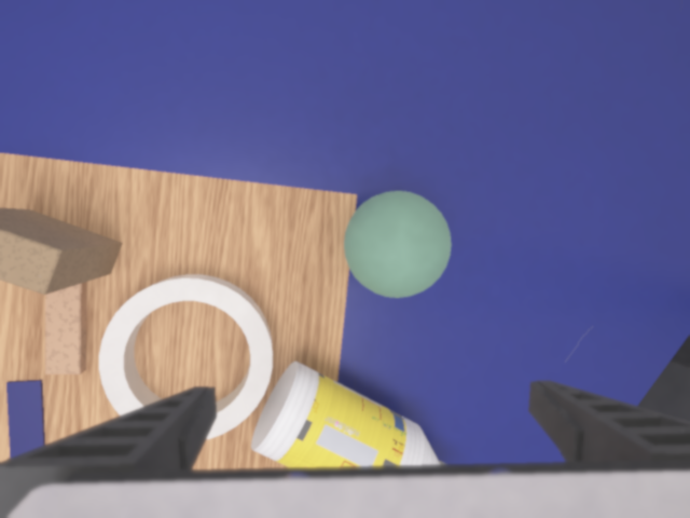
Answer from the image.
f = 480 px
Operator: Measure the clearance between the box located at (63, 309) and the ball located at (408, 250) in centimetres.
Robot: 16.3
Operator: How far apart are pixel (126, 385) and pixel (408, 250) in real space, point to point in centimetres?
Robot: 18.8
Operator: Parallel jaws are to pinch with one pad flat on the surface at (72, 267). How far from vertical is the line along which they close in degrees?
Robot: 90
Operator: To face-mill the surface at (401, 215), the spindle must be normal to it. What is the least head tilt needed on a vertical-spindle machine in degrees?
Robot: 35
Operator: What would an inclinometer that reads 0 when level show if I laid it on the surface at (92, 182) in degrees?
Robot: 0
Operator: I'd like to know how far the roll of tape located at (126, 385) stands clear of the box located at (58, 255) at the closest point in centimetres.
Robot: 2.1
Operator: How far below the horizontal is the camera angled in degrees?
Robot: 80
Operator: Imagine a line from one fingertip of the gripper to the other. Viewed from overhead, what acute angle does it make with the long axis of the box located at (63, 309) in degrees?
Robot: 87
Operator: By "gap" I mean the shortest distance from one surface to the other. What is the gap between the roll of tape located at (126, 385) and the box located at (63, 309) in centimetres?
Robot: 1.5
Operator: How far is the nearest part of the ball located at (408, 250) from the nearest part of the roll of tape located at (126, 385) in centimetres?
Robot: 6.4
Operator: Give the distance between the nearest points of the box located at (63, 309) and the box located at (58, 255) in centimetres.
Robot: 0.7
